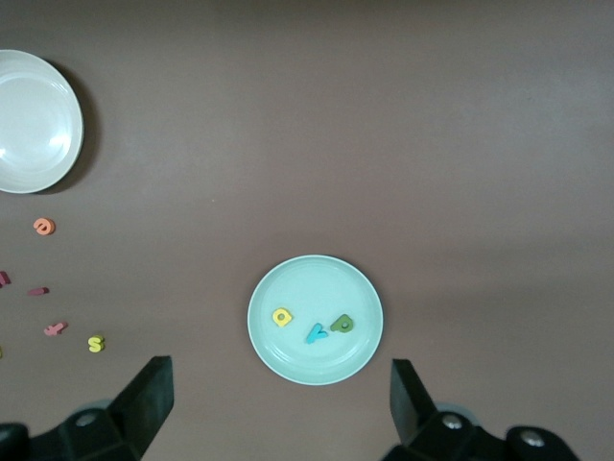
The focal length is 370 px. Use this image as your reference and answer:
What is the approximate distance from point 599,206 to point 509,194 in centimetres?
12.7

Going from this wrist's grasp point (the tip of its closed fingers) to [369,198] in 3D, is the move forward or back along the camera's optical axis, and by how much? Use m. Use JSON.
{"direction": "forward", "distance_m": 0.376}

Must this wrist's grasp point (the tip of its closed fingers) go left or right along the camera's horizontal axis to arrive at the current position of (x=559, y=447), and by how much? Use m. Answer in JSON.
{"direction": "right", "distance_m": 0.074}

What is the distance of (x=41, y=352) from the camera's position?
596 mm

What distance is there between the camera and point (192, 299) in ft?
1.879

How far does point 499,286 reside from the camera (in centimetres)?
54.4

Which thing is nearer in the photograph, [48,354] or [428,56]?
[428,56]

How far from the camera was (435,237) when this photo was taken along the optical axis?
54.1cm

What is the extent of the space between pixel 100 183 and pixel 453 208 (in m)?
0.526

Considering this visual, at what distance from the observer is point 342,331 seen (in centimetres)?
55.6

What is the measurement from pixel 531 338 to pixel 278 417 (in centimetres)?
40.6

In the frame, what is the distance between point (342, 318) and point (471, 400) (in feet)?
0.785

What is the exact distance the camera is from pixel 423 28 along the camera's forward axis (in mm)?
508

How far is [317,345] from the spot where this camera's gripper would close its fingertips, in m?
0.418

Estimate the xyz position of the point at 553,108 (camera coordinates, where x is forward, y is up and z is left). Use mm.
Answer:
(512, 172, -339)

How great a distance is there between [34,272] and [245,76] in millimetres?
449

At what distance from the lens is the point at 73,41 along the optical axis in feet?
1.756

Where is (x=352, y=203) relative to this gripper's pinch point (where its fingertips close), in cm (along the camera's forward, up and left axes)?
(37.8, 10.2, -7.4)

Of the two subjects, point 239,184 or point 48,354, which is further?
point 48,354

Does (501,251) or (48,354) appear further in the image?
(48,354)

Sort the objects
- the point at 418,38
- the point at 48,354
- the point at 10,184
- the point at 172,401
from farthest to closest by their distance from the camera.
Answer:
the point at 48,354
the point at 10,184
the point at 418,38
the point at 172,401

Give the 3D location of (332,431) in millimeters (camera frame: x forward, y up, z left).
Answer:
(587, -317, -37)

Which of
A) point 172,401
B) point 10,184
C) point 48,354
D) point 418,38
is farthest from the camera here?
point 48,354

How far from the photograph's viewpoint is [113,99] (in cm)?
54.2

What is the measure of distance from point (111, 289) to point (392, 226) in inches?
17.47

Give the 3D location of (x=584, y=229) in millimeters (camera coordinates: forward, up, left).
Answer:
(528, 4, -396)

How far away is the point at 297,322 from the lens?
563 millimetres
